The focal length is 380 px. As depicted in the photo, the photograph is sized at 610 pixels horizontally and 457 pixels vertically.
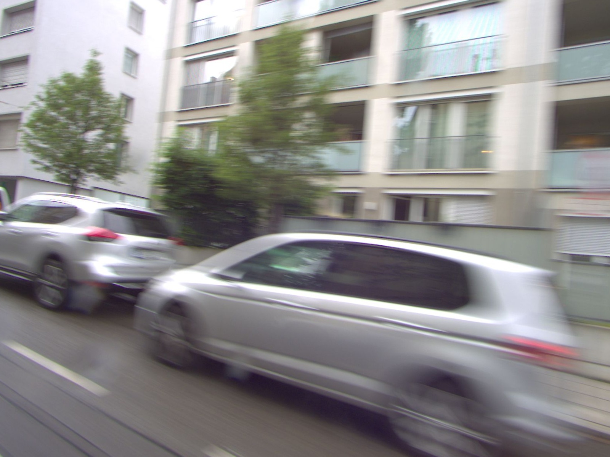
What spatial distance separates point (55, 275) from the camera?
5.69 m

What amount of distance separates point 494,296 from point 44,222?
21.7 feet

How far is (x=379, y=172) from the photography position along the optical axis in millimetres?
12019

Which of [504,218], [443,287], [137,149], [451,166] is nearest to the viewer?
[443,287]

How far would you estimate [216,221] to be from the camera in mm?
11486

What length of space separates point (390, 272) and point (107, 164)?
13231 mm

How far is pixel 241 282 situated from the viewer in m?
3.76

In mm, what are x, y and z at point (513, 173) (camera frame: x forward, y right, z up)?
(10092, 5667, 1429)

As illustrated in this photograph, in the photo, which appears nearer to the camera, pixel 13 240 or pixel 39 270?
pixel 39 270

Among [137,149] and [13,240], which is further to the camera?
[137,149]

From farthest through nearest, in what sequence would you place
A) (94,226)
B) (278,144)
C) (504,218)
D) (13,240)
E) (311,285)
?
1. (504,218)
2. (278,144)
3. (13,240)
4. (94,226)
5. (311,285)

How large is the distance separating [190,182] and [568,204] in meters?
10.1

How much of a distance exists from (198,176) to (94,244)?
482 cm

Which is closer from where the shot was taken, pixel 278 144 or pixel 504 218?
pixel 278 144

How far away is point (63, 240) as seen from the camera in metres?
5.69

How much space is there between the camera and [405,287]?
10.0ft

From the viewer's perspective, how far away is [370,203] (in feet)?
39.2

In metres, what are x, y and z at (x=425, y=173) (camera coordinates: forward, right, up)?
(11.23, 3.62, 1.58)

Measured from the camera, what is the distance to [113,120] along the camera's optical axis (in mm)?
14017

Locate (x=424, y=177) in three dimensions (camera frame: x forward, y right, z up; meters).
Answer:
(11.25, 3.61, 1.47)

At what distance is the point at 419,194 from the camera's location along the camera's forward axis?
11.5 meters

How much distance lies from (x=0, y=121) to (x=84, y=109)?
38.9ft

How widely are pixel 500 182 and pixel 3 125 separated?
25.0 m
